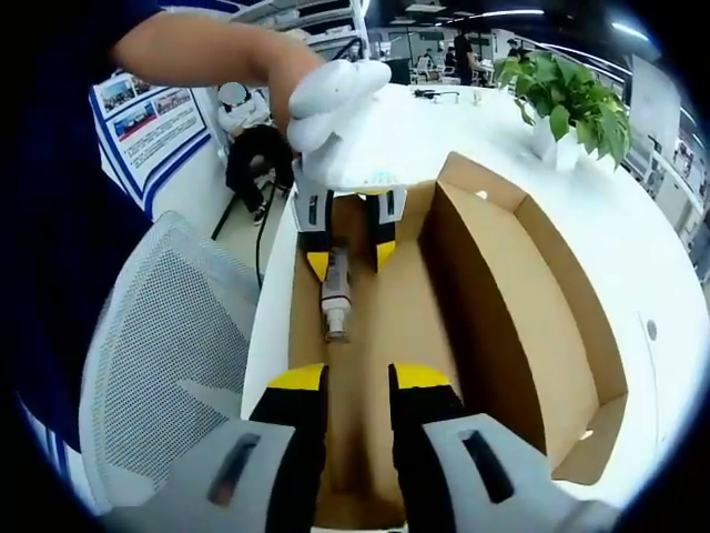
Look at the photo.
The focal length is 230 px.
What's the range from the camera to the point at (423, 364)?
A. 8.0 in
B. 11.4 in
A
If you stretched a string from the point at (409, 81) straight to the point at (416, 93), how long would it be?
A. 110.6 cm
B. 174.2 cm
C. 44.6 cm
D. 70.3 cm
B
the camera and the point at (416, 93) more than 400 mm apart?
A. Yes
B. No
A
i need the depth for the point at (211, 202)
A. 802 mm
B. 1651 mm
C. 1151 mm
B
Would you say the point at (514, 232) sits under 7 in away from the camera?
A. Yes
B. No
B
